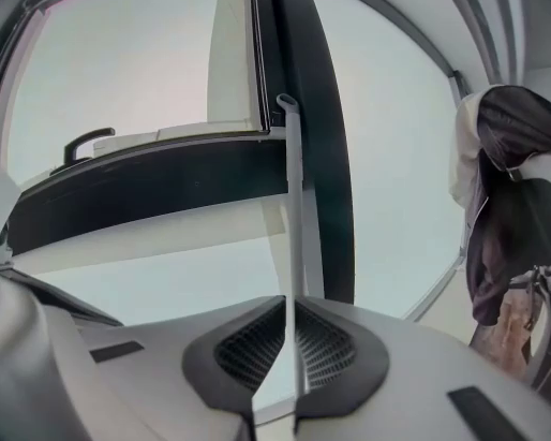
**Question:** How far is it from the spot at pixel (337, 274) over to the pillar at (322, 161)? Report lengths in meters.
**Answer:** Around 0.189 meters.

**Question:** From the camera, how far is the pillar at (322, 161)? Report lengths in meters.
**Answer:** 0.226 meters.

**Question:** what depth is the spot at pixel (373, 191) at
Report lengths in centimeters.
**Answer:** It's about 40.0 centimeters away.

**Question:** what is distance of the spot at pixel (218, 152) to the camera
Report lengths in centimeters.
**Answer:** The camera is 22.5 centimeters from the spot at pixel (218, 152).

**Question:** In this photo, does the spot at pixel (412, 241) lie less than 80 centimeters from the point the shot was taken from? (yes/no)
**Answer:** Yes.

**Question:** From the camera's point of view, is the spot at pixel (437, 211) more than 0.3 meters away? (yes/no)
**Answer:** Yes.

